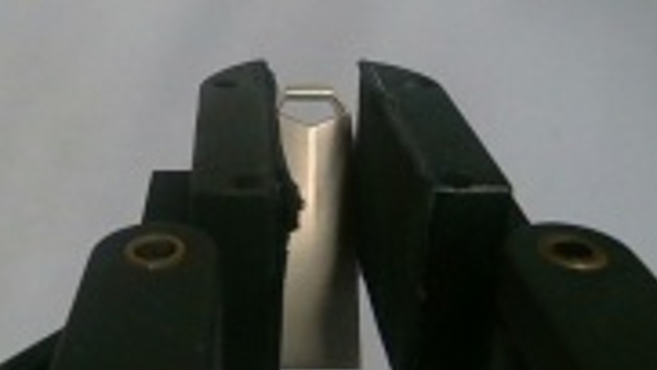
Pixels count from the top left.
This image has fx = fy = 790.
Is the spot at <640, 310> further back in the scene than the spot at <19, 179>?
no

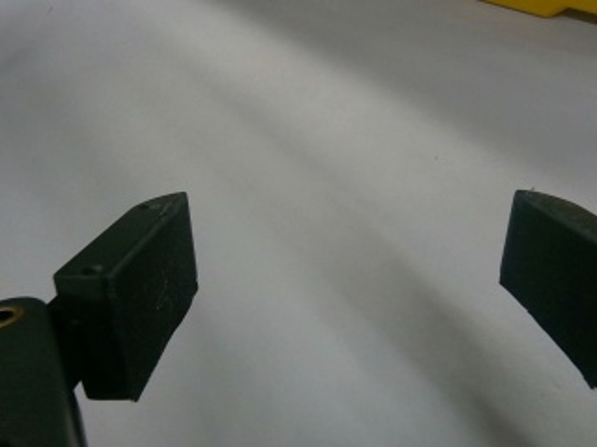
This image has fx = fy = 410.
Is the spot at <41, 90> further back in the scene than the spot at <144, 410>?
yes

